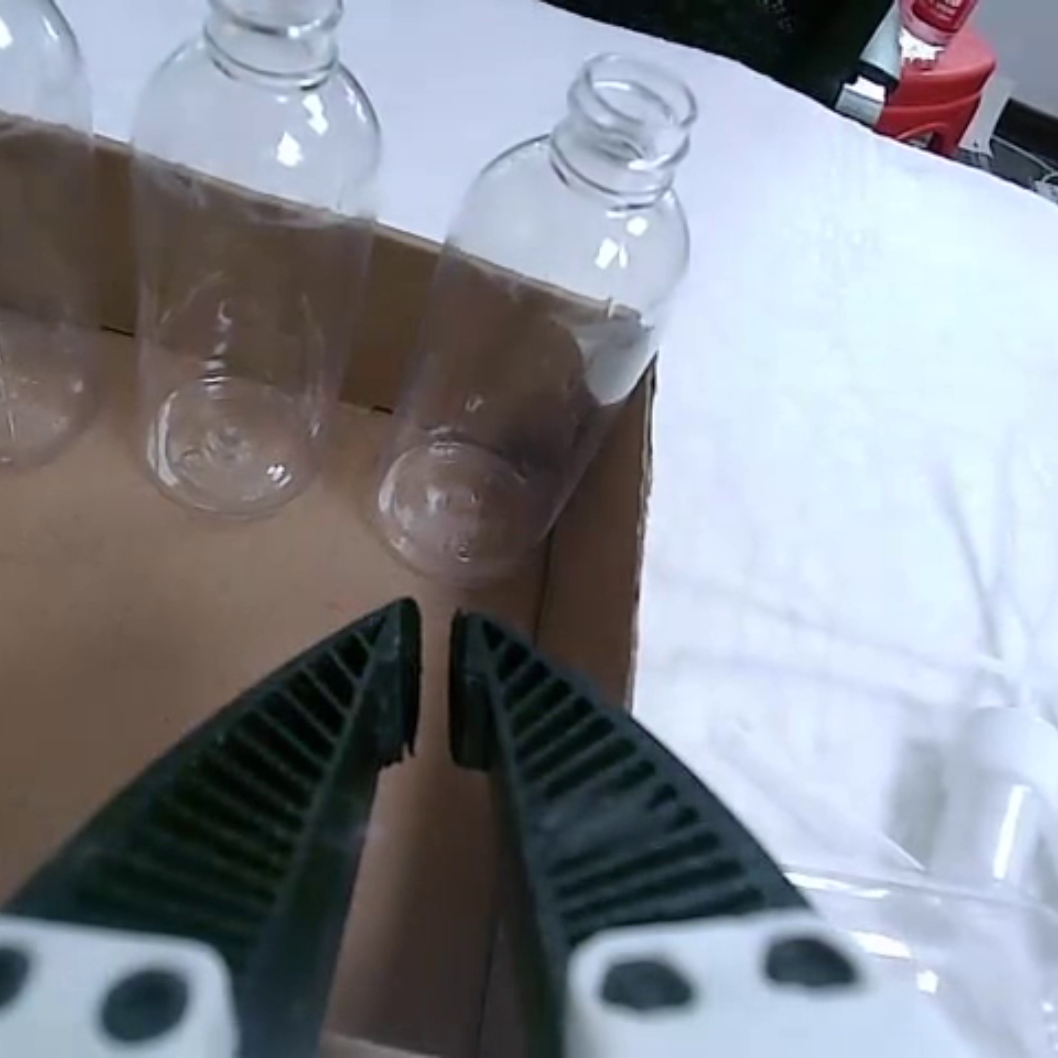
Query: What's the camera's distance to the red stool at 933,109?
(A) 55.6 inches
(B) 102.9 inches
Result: A
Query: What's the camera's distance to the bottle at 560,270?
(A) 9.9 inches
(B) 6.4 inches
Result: B
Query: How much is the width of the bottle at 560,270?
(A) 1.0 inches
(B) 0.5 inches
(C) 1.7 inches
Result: C
